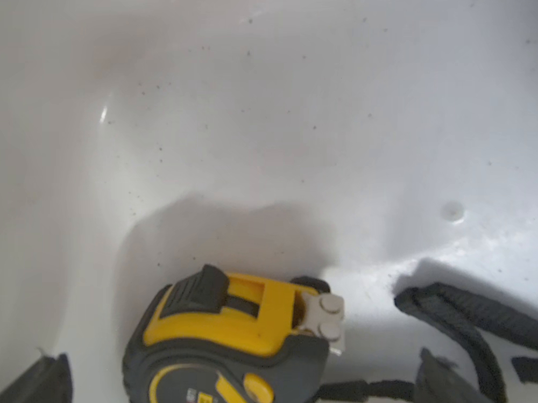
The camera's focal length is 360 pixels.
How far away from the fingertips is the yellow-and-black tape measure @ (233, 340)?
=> 0.3 inches
